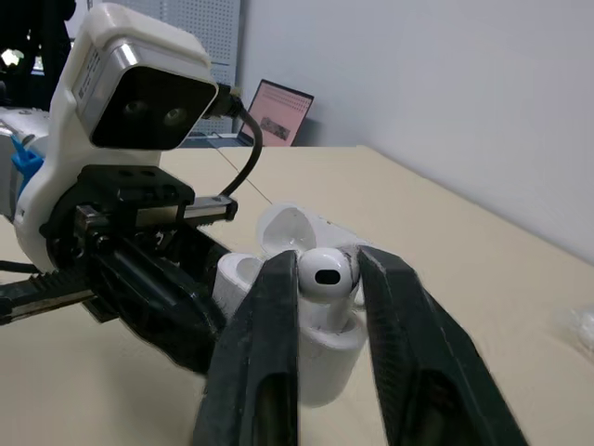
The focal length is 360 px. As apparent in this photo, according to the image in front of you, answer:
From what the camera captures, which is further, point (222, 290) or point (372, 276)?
point (222, 290)

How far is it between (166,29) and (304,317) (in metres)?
0.113

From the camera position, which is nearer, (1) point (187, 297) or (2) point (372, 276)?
(2) point (372, 276)

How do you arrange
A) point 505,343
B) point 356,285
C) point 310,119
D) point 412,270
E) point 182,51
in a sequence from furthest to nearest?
point 310,119, point 505,343, point 182,51, point 356,285, point 412,270

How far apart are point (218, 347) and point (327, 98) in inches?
38.81

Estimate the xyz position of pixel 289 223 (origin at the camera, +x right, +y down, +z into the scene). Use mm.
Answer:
(-4, 0, 137)

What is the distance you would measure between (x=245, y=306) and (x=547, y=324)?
16.52 inches

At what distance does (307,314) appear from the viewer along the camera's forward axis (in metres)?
0.100

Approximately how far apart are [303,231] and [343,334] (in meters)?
0.045

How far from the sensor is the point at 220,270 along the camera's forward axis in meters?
0.115

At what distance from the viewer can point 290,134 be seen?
98.6 centimetres

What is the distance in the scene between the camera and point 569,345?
14.02 inches

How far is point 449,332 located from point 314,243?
0.214 ft

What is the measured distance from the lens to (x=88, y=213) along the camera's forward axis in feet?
0.430

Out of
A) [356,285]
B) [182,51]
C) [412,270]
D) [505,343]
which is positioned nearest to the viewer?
[412,270]

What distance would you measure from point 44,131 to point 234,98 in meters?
0.095

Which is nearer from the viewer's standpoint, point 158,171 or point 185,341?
point 185,341

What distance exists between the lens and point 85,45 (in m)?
0.121

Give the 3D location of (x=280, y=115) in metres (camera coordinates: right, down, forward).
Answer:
(-0.050, -0.304, 1.018)

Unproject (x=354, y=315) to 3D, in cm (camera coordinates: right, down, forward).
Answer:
(1.6, 2.6, 10.5)

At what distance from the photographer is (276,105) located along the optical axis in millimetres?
1036

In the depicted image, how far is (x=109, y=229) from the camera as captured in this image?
13.2cm

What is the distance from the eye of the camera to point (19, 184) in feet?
0.550
